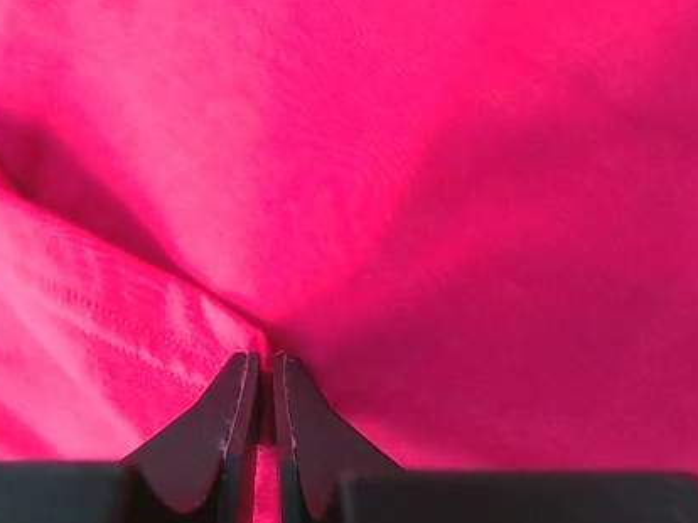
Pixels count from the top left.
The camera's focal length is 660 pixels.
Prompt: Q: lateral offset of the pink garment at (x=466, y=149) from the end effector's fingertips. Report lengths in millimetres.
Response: right 35

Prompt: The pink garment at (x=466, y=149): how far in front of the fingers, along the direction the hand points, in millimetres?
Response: 9

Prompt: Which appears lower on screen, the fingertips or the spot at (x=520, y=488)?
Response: the spot at (x=520, y=488)

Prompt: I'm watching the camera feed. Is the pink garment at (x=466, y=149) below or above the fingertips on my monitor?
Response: above

